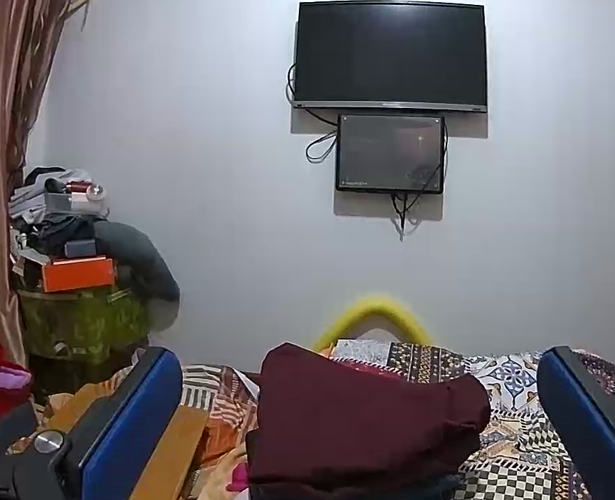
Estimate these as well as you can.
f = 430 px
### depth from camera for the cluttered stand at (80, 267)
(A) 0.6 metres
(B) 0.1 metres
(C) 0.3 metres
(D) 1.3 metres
D

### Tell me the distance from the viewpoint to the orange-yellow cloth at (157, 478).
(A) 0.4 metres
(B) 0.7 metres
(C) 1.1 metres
B

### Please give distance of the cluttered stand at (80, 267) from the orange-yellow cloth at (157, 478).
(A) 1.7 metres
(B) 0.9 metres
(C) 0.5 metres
B

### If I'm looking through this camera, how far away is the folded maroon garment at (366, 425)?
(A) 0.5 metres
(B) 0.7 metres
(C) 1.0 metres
A

